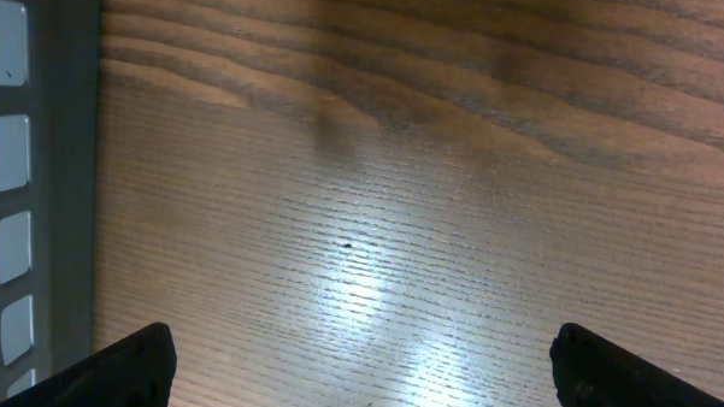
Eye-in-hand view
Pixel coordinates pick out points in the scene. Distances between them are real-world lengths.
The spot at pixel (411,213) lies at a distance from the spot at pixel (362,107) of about 5 cm.
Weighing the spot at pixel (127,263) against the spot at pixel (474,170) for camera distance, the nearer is the spot at pixel (474,170).
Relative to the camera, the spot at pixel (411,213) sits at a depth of 17 cm.
